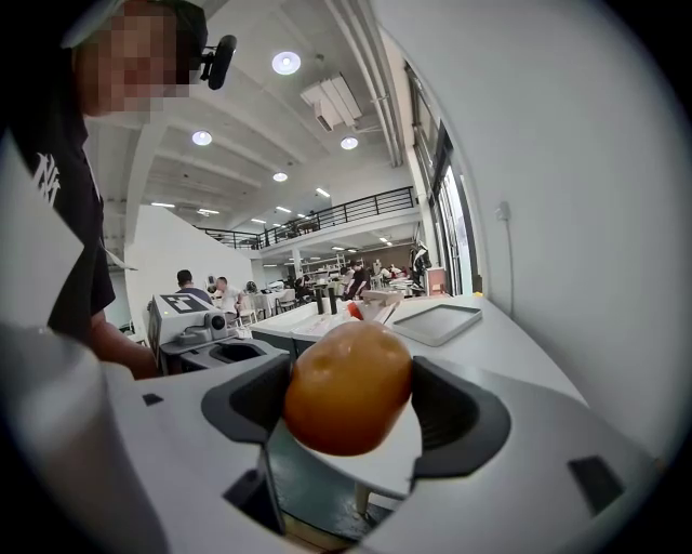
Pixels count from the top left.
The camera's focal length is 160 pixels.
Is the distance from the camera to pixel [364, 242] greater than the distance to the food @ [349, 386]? yes
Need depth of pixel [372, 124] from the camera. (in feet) It's about 12.3 feet away.
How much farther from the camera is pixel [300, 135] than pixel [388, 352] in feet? My estimate is 12.6 feet.
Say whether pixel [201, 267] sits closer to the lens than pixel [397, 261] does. yes
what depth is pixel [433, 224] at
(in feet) 13.3 feet, roughly.
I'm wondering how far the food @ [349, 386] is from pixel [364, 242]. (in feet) roughly 20.8 feet
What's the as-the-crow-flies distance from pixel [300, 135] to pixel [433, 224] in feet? My estimate is 15.5 feet.
